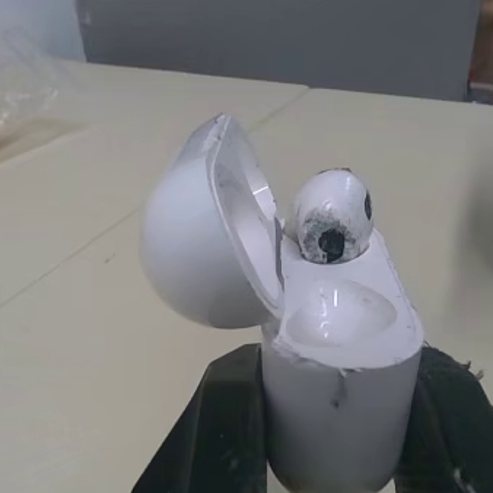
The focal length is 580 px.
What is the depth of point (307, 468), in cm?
7.5
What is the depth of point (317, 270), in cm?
7.8
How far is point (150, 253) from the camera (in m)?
0.070
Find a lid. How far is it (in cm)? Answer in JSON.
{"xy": [212, 229], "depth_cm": 6.6}
